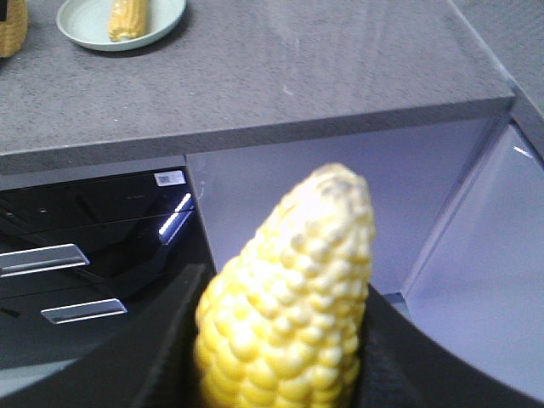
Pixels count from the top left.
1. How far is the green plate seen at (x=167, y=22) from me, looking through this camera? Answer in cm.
70.6 cm
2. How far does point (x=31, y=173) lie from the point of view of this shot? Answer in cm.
61.1 cm
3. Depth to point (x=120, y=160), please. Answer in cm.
58.5 cm
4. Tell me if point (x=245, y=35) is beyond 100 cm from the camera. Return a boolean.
false
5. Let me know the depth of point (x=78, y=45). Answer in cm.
65.8 cm
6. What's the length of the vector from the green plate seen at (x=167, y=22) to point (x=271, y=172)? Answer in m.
0.307 m
